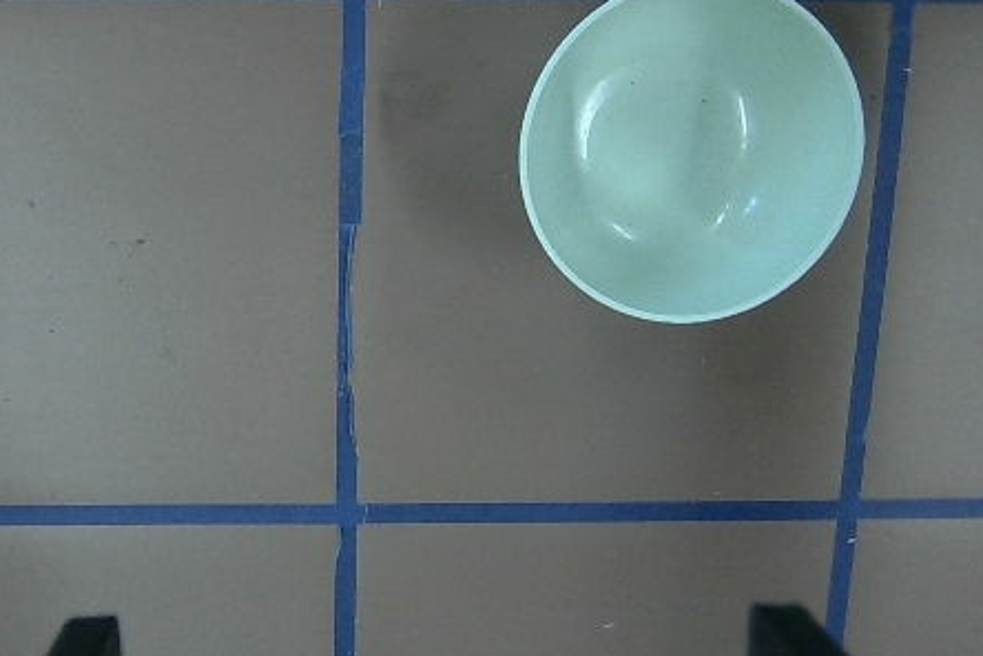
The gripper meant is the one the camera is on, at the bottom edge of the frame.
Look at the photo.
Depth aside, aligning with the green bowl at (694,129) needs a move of 137 mm to the right and 83 mm up.
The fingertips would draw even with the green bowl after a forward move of 304 mm.
